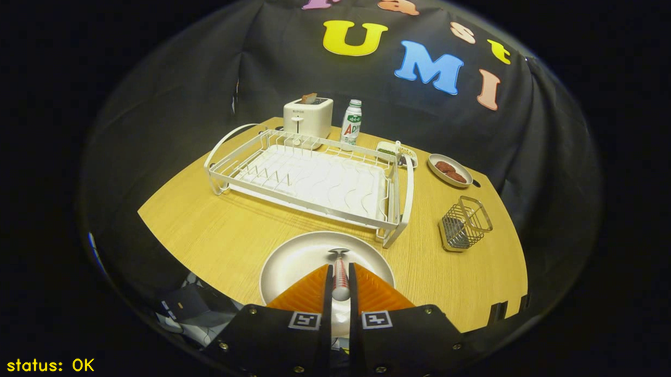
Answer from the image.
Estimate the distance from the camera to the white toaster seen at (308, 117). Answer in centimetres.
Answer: 47.0 cm
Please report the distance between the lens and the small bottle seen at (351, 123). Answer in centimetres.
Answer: 53.6 cm
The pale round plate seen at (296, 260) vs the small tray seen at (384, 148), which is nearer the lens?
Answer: The pale round plate
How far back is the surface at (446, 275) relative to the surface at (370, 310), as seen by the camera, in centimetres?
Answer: 19.6 cm
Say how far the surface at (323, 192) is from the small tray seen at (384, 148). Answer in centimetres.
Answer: 38.7 cm
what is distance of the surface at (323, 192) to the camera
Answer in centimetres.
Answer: 41.5 cm
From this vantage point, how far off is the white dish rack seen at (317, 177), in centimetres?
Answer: 45.5 cm
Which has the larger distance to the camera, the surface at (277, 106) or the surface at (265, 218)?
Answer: The surface at (277, 106)
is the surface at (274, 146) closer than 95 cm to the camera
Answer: Yes
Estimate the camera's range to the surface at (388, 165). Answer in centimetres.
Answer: 51.8 cm
